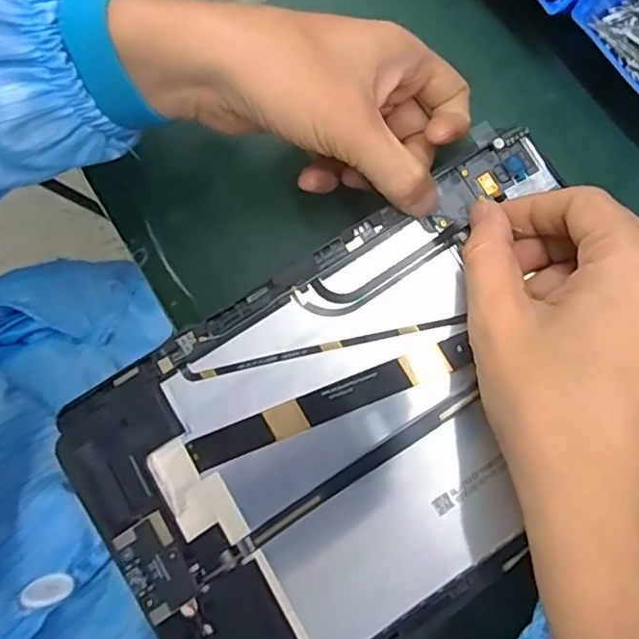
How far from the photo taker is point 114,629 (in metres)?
0.308

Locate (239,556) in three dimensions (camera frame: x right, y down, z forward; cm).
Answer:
(-2.9, 9.1, 26.2)

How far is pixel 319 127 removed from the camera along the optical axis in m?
0.219

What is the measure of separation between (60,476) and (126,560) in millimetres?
109

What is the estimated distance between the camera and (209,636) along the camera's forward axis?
26.1 cm

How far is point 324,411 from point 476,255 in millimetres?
95

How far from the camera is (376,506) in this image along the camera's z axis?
1.779ft

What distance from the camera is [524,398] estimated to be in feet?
0.596

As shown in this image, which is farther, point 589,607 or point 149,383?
point 149,383

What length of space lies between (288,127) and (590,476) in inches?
6.37

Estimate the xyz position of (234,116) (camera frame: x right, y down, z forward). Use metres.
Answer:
(-0.035, -0.086, 0.244)

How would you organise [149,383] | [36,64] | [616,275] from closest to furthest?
[616,275] < [36,64] < [149,383]

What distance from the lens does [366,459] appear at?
9.94 inches

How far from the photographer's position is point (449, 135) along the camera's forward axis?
247mm

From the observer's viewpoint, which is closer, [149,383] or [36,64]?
[36,64]

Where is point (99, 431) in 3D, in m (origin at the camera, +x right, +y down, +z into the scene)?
(-0.087, 0.043, 0.273)

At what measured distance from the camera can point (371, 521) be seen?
0.543 m

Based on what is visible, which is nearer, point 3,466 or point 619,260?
point 619,260

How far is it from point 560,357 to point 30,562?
0.264m

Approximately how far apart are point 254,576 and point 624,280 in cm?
18.6

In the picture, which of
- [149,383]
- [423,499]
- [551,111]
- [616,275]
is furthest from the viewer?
[423,499]

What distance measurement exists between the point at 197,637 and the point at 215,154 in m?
0.226

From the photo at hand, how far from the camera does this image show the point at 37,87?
0.238 m
